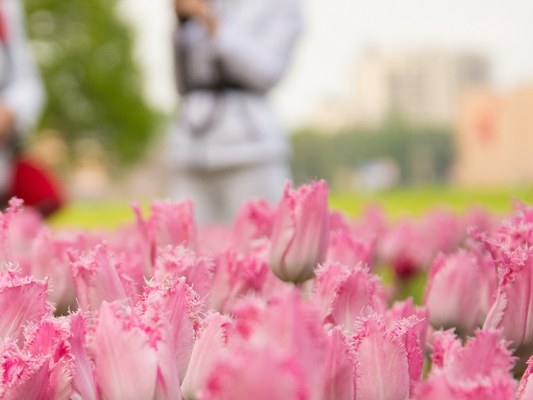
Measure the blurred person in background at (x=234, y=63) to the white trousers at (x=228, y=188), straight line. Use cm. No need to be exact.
Around 45 cm, point to point.

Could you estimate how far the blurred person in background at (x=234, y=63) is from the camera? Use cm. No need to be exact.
I'd estimate 456 cm.

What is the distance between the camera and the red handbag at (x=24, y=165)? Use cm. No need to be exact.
Maybe 498 cm.

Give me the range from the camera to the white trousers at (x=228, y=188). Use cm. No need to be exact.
I'd estimate 490 cm.

